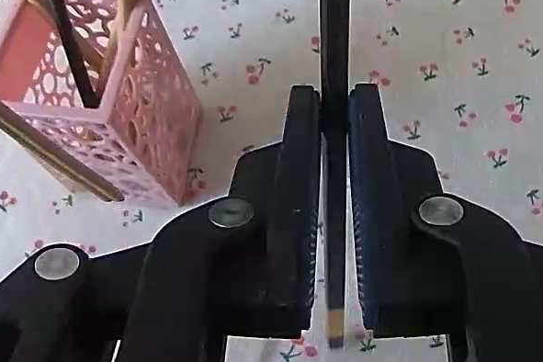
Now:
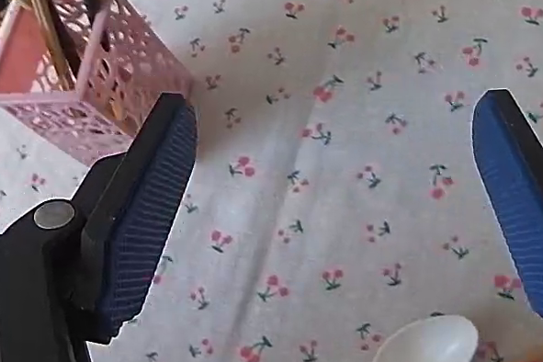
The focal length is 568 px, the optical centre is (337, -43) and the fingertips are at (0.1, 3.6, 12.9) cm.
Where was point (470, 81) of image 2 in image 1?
[513, 138]
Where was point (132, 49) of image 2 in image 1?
[153, 67]
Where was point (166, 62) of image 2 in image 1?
[182, 87]
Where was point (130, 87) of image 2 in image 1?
[148, 111]
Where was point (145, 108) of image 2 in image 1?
[160, 137]
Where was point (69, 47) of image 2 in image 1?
[75, 54]
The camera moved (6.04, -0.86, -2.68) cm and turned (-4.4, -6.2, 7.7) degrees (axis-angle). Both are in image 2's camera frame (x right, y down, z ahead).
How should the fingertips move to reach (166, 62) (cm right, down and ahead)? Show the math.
Same point in image 1: (182, 87)
Lens distortion: small
Corrected for the turn = (182, 87) rotated by (4.4, 6.2, -7.7) degrees = (263, 54)
Shift in x = 263 − 166 = 97 px
Pixels from centre = 263 − 337 = -74 px
Depth = (focal length × move right − pixels from centre × move ahead) ÷ shift = (568 × 6.04 − (-74) × (-2.68)) ÷ 97 = (3430.72 − 198.32) ÷ 97 = 3232.4 ÷ 97 = 33.3 cm
Right of the camera ≈ -10.5 cm
Down from the camera ≈ 6.4 cm
From the fingertips = (right, down, depth) − fingertips = (-10.5, 6.4, 33.3) − (0.1, 3.6, 12.9) = (-10.6, 2.8, 20.4) cm
Between the fingers? no
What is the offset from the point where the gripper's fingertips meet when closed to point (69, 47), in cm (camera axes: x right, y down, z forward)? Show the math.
Same point in image 1: (75, 54)
Lens distortion: too large to triangulate
Depth ≈ 29.5 cm
Right of the camera ≈ -15.3 cm
Down from the camera ≈ 5.1 cm
From the fingertips = (right, down, depth) − fingertips = (-15.3, 5.1, 29.5) − (0.1, 3.6, 12.9) = (-15.4, 1.5, 16.6) cm
Between the fingers? no
